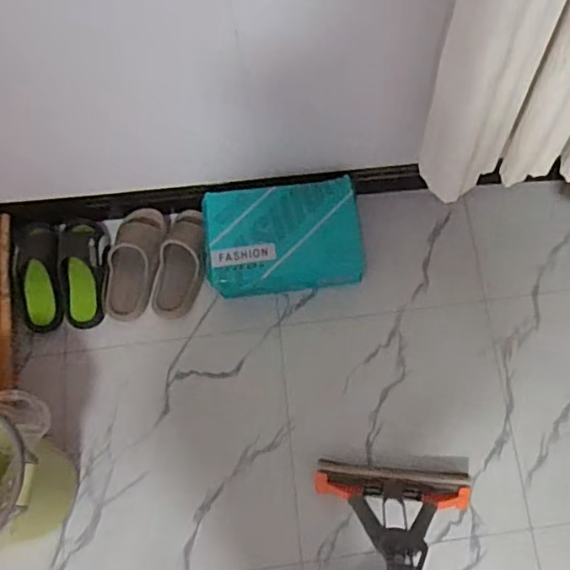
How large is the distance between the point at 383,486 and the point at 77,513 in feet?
2.08

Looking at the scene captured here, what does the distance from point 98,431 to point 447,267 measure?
0.88 meters

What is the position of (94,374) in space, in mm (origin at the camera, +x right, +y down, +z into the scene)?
(-417, 221, 1335)

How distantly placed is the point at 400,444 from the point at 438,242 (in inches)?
19.76

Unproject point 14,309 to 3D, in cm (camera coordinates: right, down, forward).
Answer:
(-58.8, 7.5, 136.6)

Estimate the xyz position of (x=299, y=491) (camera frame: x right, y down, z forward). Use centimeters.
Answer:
(3.9, 45.0, 117.6)

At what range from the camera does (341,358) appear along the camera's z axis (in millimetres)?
1298

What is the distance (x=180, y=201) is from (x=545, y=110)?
0.86 meters

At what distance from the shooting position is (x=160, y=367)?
1.31 meters

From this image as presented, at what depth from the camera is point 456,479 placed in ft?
3.68

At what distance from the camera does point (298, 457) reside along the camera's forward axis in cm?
120.7

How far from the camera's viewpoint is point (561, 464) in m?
1.16

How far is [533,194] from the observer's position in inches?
56.17

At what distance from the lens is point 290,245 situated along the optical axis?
1.31 metres

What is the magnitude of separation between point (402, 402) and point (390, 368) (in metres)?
0.08

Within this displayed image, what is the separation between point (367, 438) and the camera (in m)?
1.20

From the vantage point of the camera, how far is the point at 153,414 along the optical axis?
1267 millimetres
